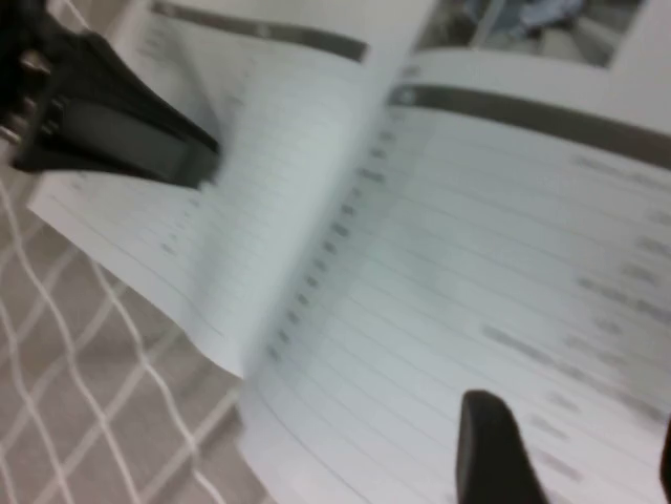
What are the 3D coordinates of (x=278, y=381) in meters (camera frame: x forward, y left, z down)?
(0.219, 0.019, 0.040)

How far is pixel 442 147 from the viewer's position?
7.74 inches

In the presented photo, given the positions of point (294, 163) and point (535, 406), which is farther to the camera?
point (294, 163)

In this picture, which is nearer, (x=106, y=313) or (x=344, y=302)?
(x=344, y=302)

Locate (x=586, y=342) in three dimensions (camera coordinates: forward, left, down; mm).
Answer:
(161, -64, 19)

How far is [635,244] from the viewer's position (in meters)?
0.16

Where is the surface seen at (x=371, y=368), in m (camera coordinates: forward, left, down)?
(0.196, -0.012, 0.031)

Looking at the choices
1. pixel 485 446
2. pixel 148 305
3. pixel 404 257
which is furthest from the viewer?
pixel 148 305

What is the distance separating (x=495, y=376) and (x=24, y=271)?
11.52 inches

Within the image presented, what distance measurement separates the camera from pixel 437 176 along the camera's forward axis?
19.6 centimetres

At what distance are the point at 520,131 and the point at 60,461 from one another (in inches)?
10.11

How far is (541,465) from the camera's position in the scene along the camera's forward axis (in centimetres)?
16.2

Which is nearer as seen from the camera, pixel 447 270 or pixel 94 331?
pixel 447 270

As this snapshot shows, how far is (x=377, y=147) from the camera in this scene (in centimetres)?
21.7

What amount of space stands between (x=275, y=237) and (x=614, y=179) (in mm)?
125

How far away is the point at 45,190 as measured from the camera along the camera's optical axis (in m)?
0.37

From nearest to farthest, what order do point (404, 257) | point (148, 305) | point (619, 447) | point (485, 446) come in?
point (485, 446) < point (619, 447) < point (404, 257) < point (148, 305)

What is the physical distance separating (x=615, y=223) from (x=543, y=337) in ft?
0.11

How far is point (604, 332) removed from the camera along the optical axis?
0.523ft

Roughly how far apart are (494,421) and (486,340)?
0.08 m

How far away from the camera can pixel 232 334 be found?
249 millimetres

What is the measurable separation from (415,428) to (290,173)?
11.0 cm

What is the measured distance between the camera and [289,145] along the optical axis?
246 millimetres
